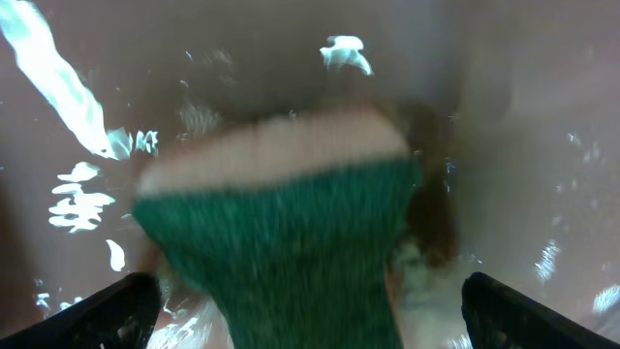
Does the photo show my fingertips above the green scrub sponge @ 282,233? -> no
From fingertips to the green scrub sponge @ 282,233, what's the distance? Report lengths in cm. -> 2.9
